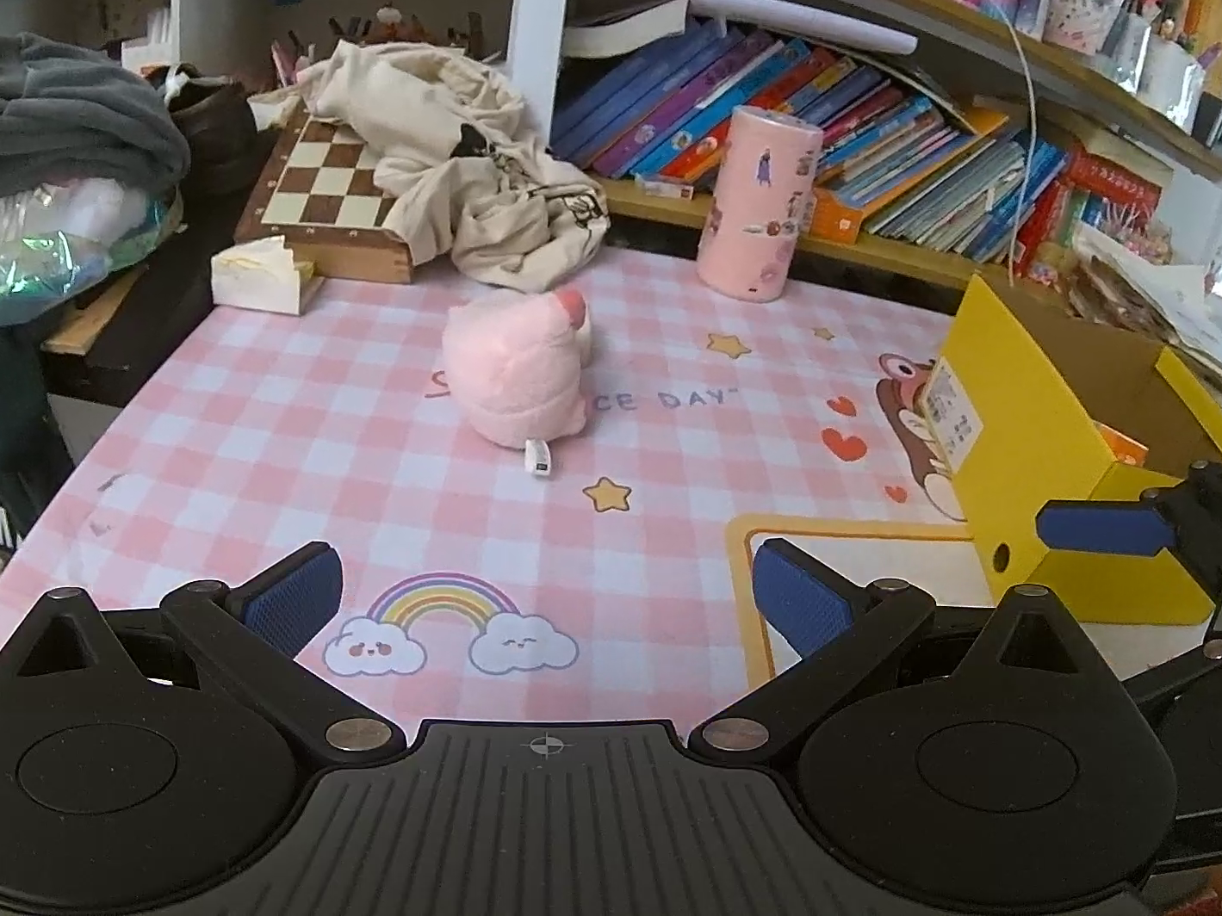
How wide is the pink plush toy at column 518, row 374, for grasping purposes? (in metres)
Looks like 0.074 m.

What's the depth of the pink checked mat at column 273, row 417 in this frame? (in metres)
I'd estimate 0.355 m.

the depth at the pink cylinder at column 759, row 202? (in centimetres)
Approximately 50.7 cm.

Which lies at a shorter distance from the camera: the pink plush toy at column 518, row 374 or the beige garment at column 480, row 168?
Going with the pink plush toy.

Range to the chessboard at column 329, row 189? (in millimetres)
Estimated at 483 mm.

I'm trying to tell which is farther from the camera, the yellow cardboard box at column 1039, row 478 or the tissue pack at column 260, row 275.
The tissue pack is the farther one.

